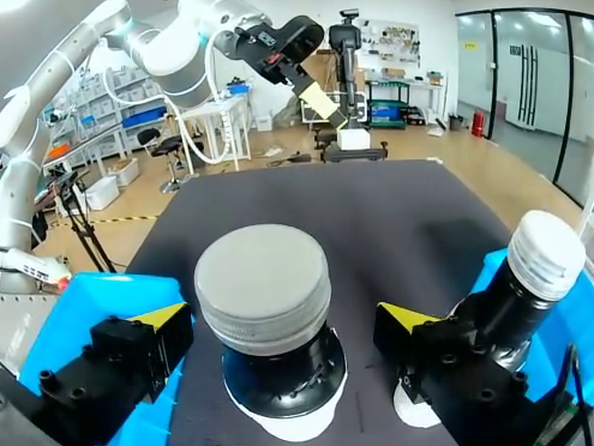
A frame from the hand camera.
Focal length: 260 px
**What is the depth separation between the spot at <418, 308> and the spot at <366, 91>, the farther of the two?**
about 3044 mm

**How far is the spot at <291, 330> from the spot at <418, 308>?**
about 261 mm

**Looking at this photo, would you say the spot at <385, 94> is nearer to the camera than the spot at <291, 330>?**
no

